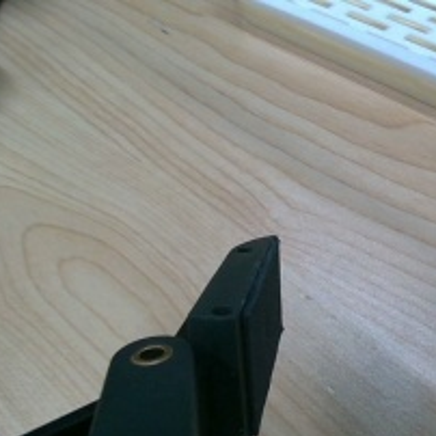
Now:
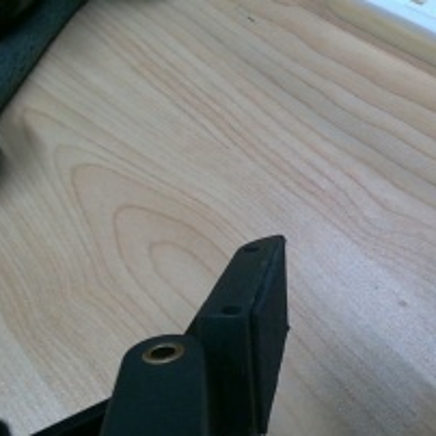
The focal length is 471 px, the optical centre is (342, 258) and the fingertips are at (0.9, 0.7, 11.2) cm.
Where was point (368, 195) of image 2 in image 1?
[276, 196]
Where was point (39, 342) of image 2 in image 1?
out of view
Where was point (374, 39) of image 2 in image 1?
[286, 44]
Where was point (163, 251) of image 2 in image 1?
[73, 267]
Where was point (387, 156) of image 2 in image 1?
[295, 157]
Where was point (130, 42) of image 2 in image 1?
[42, 61]
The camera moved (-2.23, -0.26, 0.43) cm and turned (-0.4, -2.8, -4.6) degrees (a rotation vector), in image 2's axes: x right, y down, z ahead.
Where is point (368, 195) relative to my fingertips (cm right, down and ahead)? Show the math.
In image 1: (276, 196)
Lens distortion: small
With the camera's turn undone = (276, 196) rotated by (0.4, 2.8, 4.6) degrees = (305, 189)
Parallax in x = 305 − 368 = -63 px
Pixels from centre = 305 − 342 = -37 px
Depth = (focal length × move right − pixels from centre × move ahead) / parallax = (471 × (-2.23) − (-37) × 0.43) / (-63) = (-1050.33 − (-15.91)) / (-63) = -1034.42 / (-63) = 16.4 cm
Right of the camera = (x − centre x) × depth / focal length = (368 − 342) × 16.4 / 471 = 0.9 cm
Down from the camera = (y − centre y) × depth / focal length = (195 − 258) × 16.4 / 471 = -2.2 cm
Offset = (right, down, depth) − fingertips = (0.9, -2.2, 16.4) − (0.9, 0.7, 11.2) = (0.0, -2.9, 5.2) cm
Between the fingers? no
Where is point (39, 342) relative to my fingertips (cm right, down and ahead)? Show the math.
In image 1: out of view, so can't triangulate
Depth ≈ 13.4 cm
Right of the camera = (x − centre x) × depth / focal length = (39 − 342) × 13.4 / 471 = -8.6 cm
Down from the camera = (y − centre y) × depth / focal length = (342 − 258) × 13.4 / 471 = 2.4 cm
Offset = (right, down, depth) − fingertips = (-8.6, 2.4, 13.4) − (0.9, 0.7, 11.2) = (-9.5, 1.7, 2.2) cm
Between the fingers? no
